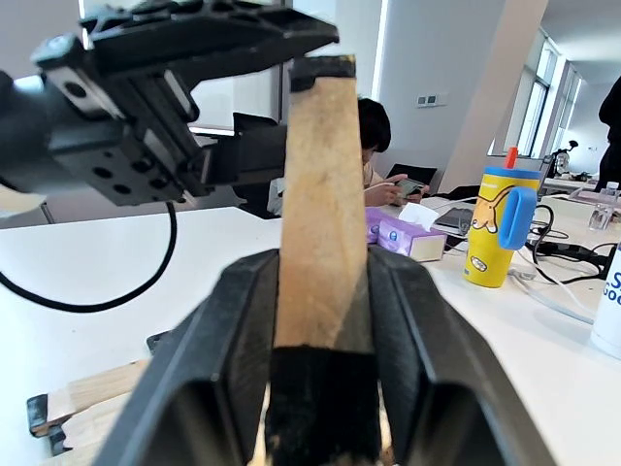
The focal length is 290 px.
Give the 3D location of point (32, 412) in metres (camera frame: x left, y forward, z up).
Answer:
(0.211, 0.216, -0.123)

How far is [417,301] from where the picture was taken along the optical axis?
0.063 meters

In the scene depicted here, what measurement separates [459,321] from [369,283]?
0.099 ft

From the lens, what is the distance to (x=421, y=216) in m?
0.638

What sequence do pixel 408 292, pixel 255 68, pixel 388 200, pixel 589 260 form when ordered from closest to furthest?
pixel 408 292 < pixel 255 68 < pixel 589 260 < pixel 388 200

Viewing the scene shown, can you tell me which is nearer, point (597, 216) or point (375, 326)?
point (375, 326)

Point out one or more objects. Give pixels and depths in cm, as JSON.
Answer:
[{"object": "leg", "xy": [320, 195], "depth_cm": 10.0}]

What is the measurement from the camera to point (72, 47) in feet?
0.387

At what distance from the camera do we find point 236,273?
7.5 cm

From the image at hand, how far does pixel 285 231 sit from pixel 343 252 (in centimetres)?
2.0

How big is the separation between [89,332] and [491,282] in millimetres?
598

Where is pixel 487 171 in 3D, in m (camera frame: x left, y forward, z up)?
(-0.293, 0.501, 0.130)

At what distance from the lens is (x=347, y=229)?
0.310 ft

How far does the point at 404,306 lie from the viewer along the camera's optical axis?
6.3cm

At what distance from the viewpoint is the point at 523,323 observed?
0.417m

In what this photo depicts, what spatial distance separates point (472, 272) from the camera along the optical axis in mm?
538

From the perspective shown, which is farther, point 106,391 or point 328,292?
point 106,391

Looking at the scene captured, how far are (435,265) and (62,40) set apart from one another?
0.624 meters
